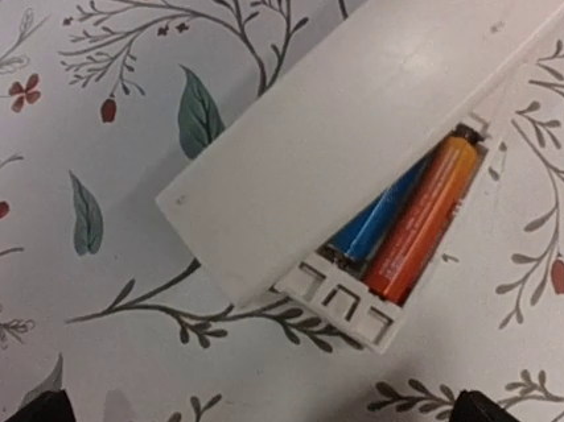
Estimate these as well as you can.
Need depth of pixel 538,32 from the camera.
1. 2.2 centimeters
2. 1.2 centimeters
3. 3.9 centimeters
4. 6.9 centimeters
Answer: 4
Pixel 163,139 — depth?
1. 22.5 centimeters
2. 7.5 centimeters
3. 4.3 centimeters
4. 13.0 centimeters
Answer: 4
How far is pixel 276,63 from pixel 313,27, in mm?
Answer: 18 millimeters
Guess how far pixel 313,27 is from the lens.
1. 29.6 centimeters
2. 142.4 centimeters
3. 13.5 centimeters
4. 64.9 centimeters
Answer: 3
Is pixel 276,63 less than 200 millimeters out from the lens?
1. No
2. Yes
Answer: 2
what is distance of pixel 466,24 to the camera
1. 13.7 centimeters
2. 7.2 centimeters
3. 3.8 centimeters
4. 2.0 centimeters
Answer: 2
